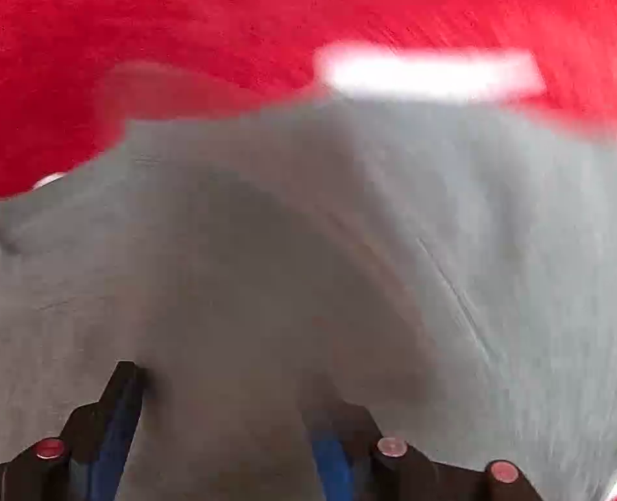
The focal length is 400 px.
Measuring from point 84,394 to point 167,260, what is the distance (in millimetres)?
65

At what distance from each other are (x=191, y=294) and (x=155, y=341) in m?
0.023

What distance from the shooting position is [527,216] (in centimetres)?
15.1

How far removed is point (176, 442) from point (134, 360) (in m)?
0.036

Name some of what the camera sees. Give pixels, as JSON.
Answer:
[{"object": "grey garment", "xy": [294, 251]}]

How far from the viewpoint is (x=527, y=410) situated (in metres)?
0.125

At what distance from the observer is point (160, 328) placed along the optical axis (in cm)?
14.3

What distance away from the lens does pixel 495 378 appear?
0.131 metres

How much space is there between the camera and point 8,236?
16.2 centimetres

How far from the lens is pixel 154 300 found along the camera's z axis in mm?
147

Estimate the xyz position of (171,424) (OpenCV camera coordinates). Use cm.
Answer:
(-4.7, 6.3, 12.8)

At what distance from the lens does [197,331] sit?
0.142 metres

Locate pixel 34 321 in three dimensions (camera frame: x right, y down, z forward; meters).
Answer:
(-0.122, 0.032, 0.146)

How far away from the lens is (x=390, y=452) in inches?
3.13
